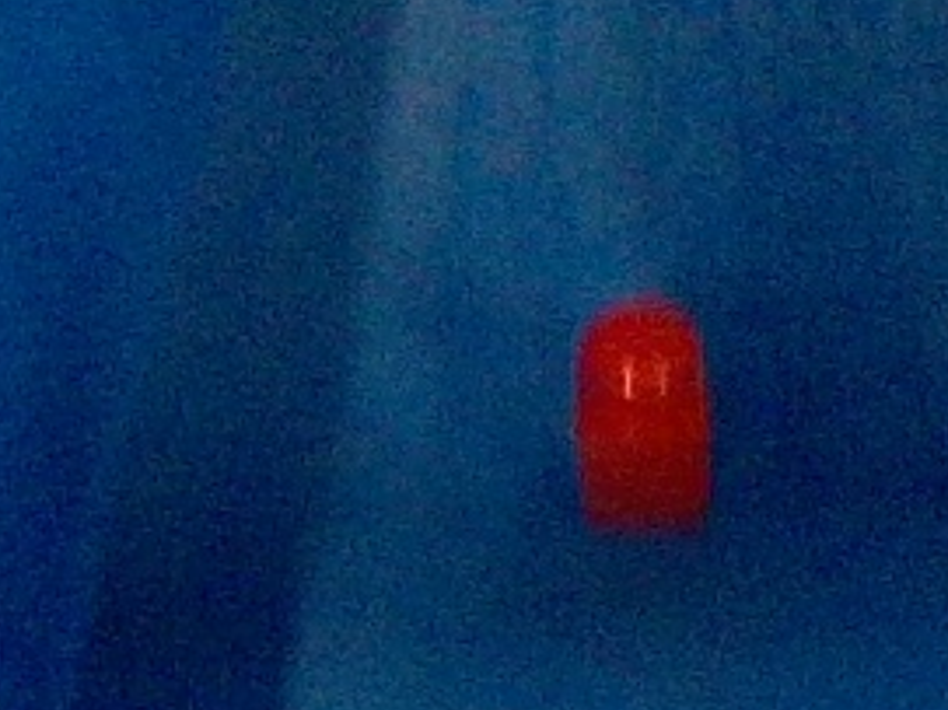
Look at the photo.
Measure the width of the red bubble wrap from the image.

No red bubble wrap in view, so I can't say.

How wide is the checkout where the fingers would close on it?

I can't see the checkout here.

